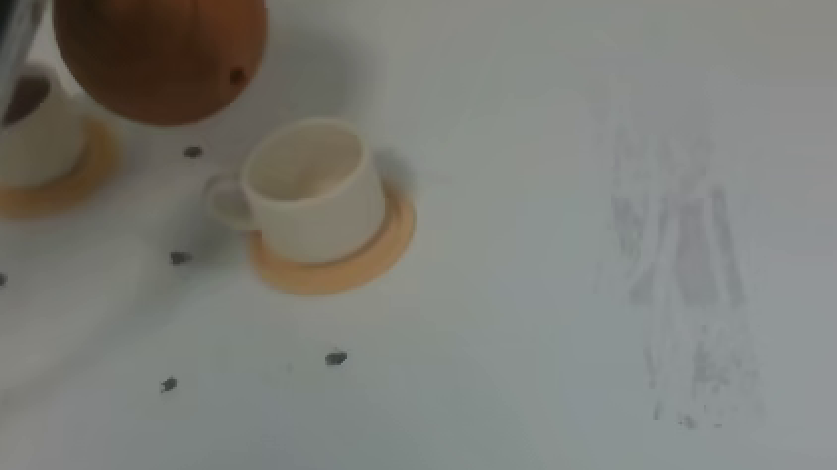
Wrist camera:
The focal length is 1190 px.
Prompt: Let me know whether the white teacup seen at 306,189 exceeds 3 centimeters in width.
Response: Yes

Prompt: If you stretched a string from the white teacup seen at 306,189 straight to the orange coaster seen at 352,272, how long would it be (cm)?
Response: I'd say 4.7 centimeters.

